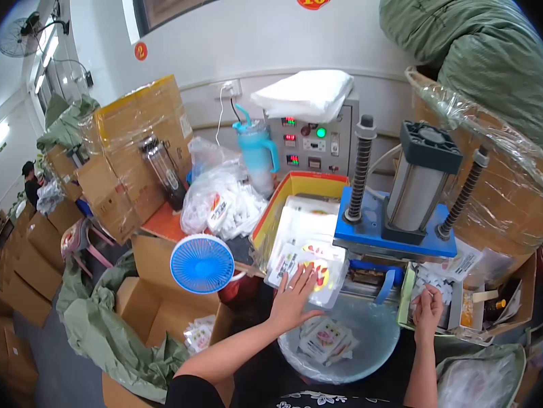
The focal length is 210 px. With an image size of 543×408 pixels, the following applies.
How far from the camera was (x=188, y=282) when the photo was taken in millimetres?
484

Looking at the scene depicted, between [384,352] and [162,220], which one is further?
[162,220]

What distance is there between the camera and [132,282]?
0.829m

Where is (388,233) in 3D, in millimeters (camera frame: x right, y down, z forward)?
(186, 47, 291)

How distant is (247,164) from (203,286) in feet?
1.410

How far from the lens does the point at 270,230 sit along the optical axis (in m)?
0.608

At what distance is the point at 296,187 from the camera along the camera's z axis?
2.368 ft

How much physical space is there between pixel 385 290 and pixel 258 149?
21.93 inches

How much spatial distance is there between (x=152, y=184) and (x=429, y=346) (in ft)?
3.310

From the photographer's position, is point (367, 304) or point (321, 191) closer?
point (367, 304)

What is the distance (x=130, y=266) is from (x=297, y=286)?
48.65 inches

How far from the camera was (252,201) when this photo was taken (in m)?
0.693

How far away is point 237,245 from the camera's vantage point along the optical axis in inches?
24.64

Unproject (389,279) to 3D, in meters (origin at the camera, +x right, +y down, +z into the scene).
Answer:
(0.278, 0.177, 0.411)

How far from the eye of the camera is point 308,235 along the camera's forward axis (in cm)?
56.4

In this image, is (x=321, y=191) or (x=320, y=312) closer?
(x=320, y=312)

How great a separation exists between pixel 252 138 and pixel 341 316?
0.713m

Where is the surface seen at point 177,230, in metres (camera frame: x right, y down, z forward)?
(-0.351, 0.097, 0.719)

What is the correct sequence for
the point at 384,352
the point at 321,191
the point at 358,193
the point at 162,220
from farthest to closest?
the point at 162,220
the point at 321,191
the point at 384,352
the point at 358,193

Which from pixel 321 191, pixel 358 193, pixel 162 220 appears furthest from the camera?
pixel 162 220

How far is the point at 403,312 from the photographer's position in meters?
0.367

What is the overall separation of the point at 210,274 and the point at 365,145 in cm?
46.0

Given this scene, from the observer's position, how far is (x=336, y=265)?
1.580ft
